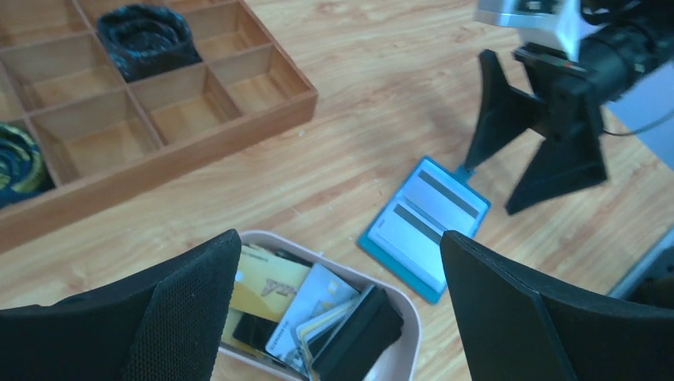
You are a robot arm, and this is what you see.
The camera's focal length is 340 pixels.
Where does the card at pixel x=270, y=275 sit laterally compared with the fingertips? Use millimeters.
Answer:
left by 65
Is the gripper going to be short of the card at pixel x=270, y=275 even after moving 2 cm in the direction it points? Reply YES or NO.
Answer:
YES
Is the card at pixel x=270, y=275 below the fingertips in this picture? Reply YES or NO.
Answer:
YES
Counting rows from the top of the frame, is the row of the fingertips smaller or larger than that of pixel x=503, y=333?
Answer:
smaller
